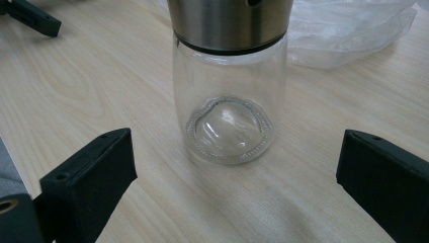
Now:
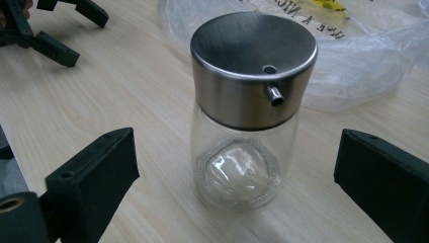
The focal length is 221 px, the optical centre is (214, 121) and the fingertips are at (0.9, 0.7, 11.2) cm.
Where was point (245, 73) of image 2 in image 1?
out of view
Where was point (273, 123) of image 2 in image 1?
[257, 42]
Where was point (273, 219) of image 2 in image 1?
[265, 172]
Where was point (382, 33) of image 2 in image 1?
out of view
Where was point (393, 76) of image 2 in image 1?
[392, 29]
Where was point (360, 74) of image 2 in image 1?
[357, 23]
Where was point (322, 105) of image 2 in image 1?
[317, 63]
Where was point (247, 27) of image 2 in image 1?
out of view
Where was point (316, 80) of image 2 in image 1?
[309, 33]
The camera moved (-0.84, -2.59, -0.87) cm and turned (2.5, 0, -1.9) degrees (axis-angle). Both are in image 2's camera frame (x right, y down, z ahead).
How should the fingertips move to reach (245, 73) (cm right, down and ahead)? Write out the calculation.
Same point in image 1: out of view, so can't triangulate
Estimated depth ≈ 7.7 cm
Right of the camera = (x − centre x) × depth / focal length = (245 − 214) × 7.7 / 221 = 1.1 cm
Down from the camera = (y − centre y) × depth / focal length = (73 − 121) × 7.7 / 221 = -1.7 cm
From the fingertips = (right, down, depth) − fingertips = (1.1, -1.7, 7.7) − (0.9, 0.7, 11.2) = (0.2, -2.4, -3.5) cm
Would closing now pinch that exact spot? no
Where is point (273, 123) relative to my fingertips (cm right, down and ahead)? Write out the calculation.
Same point in image 1: (257, 42)
Lens distortion: small
Without the rotation = (257, 42) rotated by (-2.5, 0, 1.9) degrees = (259, 54)
Disparity in y = 54 − 123 = -69 px
Pixels from centre = 54 − 121 = -67 px
Depth = (focal length × move down − pixels from centre × move ahead) / disparity = (221 × (-2.59) − (-67) × (-0.87)) / (-69) = (-572.39 − 58.29) / (-69) = -630.68 / (-69) = 9.1 cm
Right of the camera = (x − centre x) × depth / focal length = (273 − 214) × 9.1 / 221 = 2.4 cm
Down from the camera = (y − centre y) × depth / focal length = (123 − 121) × 9.1 / 221 = 0.1 cm
From the fingertips = (right, down, depth) − fingertips = (2.4, 0.1, 9.1) − (0.9, 0.7, 11.2) = (1.5, -0.6, -2.1) cm
Would closing now pinch that exact spot? maybe
